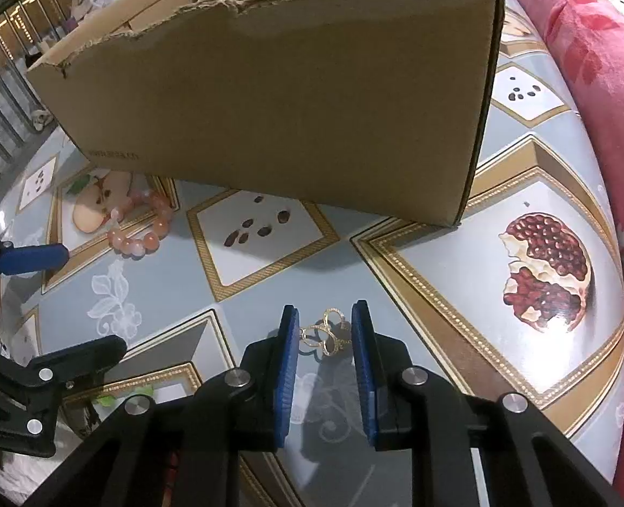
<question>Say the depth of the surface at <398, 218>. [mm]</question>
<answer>158</answer>
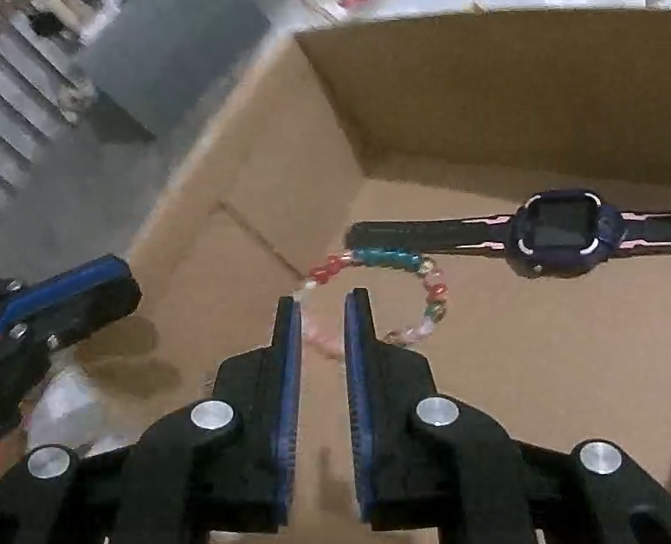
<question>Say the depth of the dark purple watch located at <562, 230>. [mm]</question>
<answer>245</answer>
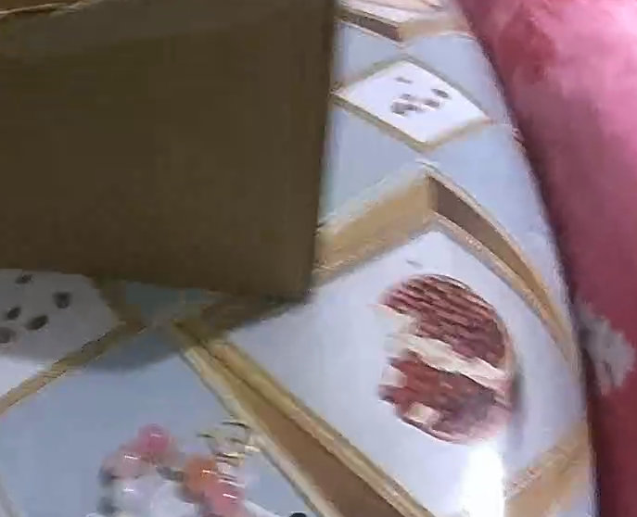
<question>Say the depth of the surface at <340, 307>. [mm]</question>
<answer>197</answer>
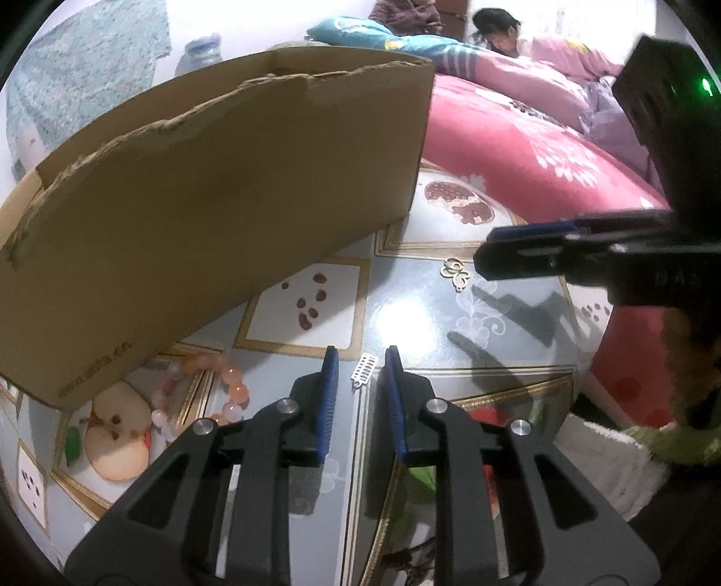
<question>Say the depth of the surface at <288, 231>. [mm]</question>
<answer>135</answer>
